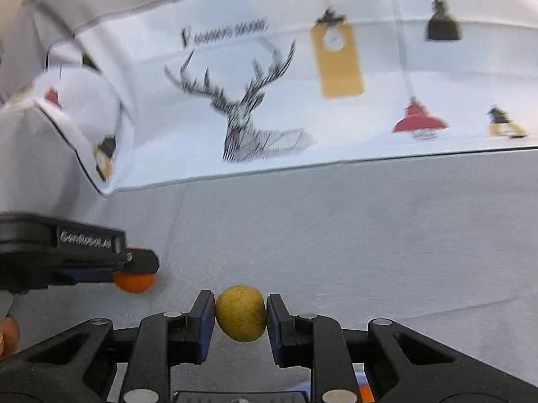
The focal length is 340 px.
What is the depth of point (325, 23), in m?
0.409
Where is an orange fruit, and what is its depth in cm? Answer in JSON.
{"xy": [135, 284], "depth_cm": 25.4}
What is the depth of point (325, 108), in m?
0.452
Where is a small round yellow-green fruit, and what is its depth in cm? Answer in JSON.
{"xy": [240, 314], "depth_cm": 13.0}
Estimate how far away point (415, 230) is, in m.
0.301
